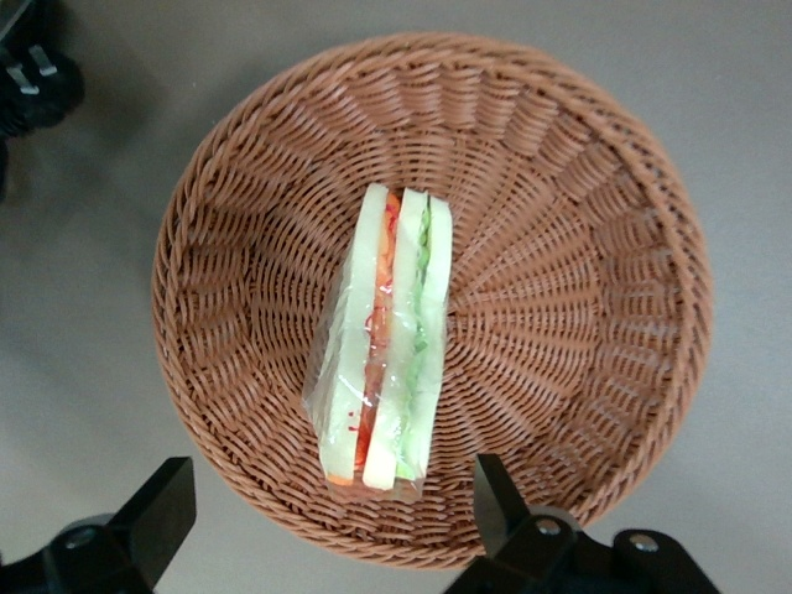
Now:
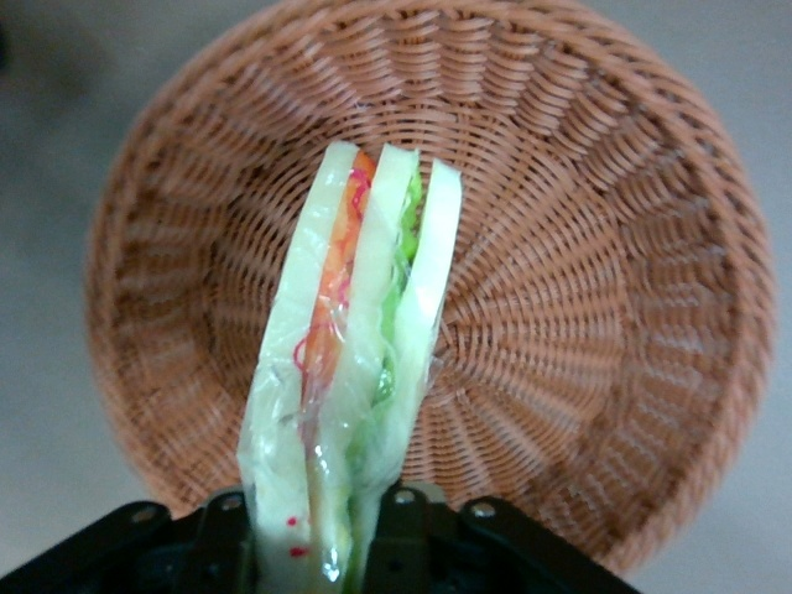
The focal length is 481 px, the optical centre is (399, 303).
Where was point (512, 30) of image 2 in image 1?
[498, 77]
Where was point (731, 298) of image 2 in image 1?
[677, 291]
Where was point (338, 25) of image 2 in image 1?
[360, 74]
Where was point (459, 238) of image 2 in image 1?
[457, 241]
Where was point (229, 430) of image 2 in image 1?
[262, 405]
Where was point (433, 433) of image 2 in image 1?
[436, 407]
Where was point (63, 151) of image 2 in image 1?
[126, 169]
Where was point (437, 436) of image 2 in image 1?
[440, 410]
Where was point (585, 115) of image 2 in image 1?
[559, 142]
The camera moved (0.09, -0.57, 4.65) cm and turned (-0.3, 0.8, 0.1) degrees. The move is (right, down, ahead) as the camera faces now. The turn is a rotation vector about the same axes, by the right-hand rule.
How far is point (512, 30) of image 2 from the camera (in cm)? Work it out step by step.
Same point in image 1: (498, 77)
Lens distortion: small
Corrected for the turn = (498, 77) rotated by (0.3, -0.8, -0.1) degrees = (491, 74)
Disparity in y = 74 - 30 = 44 px
Pixels from centre = 74 - 303 = -229 px
Depth = (focal length * move down - pixels from centre * move ahead) / disparity = (481 * (-0.57) - (-229) * 4.65) / 44 = (-274.17 - (-1064.85)) / 44 = 790.68 / 44 = 18.0 cm
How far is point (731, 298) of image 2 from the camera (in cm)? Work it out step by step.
Same point in image 1: (677, 291)
Lens distortion: small
Corrected for the turn = (677, 291) rotated by (0.3, -0.8, -0.1) degrees = (668, 288)
Disparity in x = 668 - 731 = -63 px
Pixels from centre = 668 - 399 = 269 px
Depth = (focal length * move right - pixels from centre * move ahead) / disparity = (481 * 0.09 - 269 * 4.65) / (-63) = (43.29 - 1250.85) / (-63) = -1207.56 / (-63) = 19.2 cm
